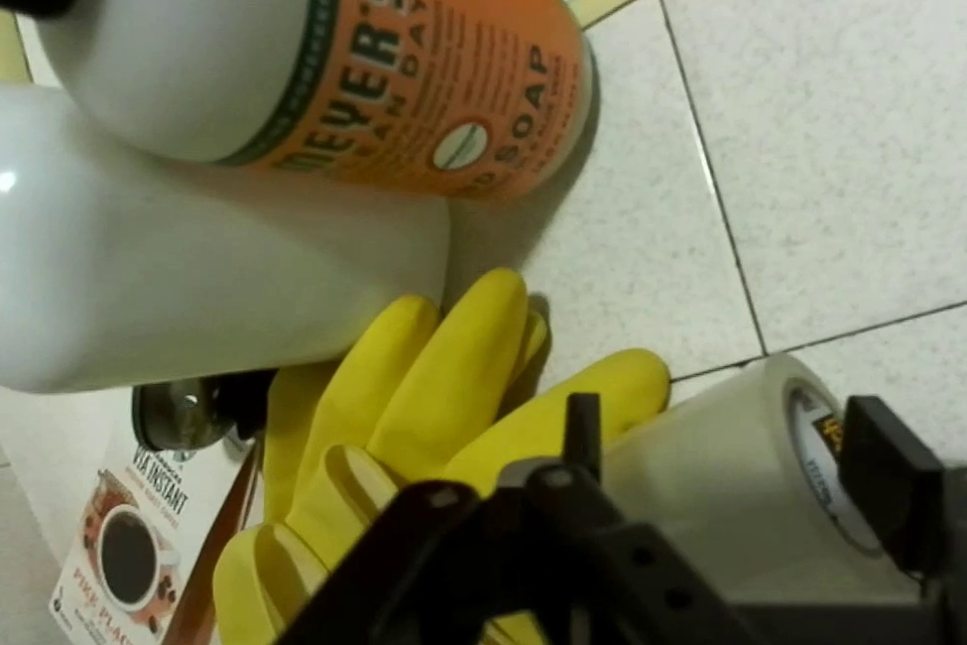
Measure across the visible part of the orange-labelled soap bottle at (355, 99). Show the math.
Actual size ≈ 12.1 cm
Endpoints: (74, 99), (590, 99)
Apparent size = 590 - 74 = 516 px
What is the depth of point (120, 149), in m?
0.152
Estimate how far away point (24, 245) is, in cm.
14.5
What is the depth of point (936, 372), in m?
0.179
